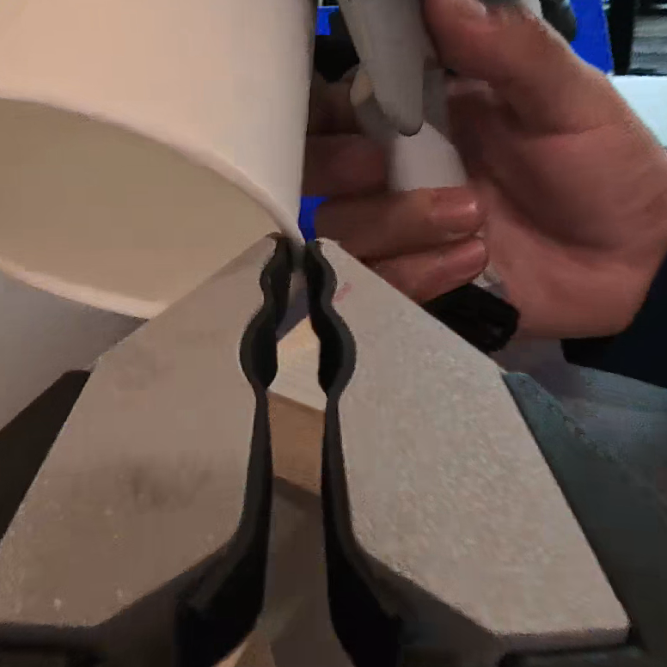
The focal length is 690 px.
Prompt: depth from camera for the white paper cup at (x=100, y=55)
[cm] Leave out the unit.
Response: 11.2

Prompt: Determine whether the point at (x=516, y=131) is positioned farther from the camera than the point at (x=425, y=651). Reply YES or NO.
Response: YES

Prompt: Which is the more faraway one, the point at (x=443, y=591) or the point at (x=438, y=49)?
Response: point at (x=438, y=49)

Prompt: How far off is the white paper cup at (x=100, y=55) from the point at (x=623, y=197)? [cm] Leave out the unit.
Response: 16.8

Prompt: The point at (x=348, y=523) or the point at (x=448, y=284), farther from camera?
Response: point at (x=448, y=284)

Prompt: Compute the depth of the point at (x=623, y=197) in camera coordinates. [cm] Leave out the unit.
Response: 22.0

